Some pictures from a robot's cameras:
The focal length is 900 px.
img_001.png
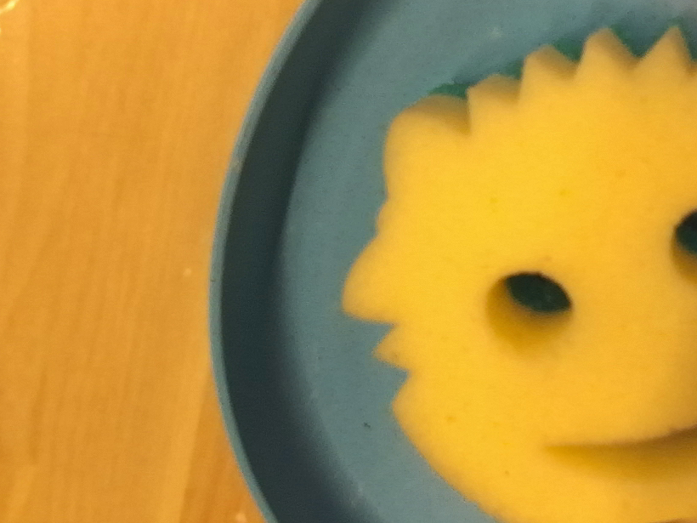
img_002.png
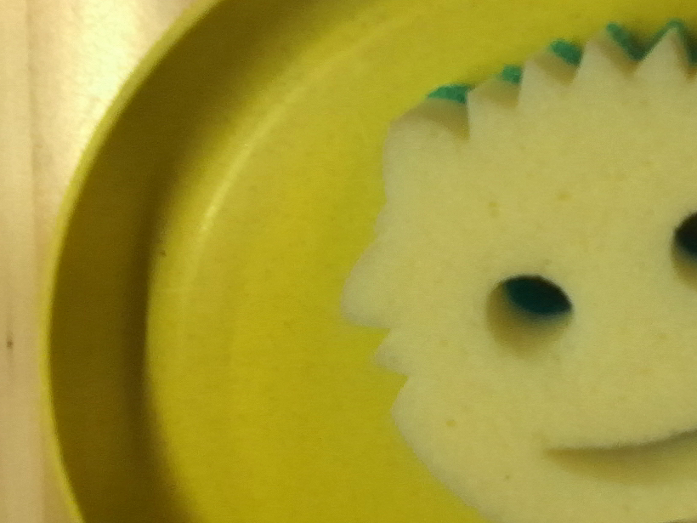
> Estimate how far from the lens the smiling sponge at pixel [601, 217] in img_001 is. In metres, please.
about 0.149 m
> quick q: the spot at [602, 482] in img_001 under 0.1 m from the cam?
no
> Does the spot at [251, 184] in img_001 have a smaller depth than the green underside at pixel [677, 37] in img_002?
no
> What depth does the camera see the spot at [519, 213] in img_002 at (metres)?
about 0.154 m
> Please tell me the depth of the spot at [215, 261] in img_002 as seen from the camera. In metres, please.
about 0.215 m
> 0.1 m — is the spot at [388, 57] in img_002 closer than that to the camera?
no
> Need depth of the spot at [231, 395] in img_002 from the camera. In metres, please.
about 0.227 m
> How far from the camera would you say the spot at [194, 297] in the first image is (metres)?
about 0.215 m
